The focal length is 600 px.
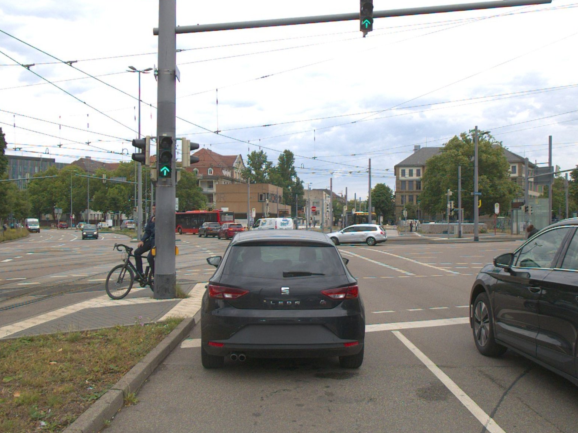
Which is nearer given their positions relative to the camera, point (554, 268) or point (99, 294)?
point (554, 268)

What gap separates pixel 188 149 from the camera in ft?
40.4

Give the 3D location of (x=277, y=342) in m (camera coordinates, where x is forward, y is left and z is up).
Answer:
(5.55, 0.10, -1.11)

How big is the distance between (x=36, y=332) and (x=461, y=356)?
579cm

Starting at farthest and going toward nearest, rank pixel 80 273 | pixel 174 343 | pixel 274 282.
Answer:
1. pixel 80 273
2. pixel 174 343
3. pixel 274 282

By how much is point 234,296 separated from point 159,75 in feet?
25.5

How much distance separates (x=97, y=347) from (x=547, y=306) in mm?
4893

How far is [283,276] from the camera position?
5.68 m

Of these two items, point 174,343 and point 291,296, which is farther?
point 174,343

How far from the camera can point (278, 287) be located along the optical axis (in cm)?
564

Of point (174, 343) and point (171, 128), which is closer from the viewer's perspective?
point (174, 343)

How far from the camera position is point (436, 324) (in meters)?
9.47

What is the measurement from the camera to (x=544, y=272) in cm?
610

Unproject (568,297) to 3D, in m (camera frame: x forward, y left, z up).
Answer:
(5.25, -2.46, -0.68)

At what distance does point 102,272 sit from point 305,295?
52.2 feet

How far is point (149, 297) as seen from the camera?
41.0 ft

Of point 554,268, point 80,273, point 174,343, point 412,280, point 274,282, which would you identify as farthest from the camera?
point 80,273

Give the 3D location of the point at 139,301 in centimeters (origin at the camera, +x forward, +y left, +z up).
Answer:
(1184, 295, -160)

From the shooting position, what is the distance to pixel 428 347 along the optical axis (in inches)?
297

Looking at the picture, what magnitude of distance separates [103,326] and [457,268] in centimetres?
1638

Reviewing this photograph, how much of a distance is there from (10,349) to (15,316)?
3.91 metres

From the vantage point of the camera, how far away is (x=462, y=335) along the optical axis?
851cm

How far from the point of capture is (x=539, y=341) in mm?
5836
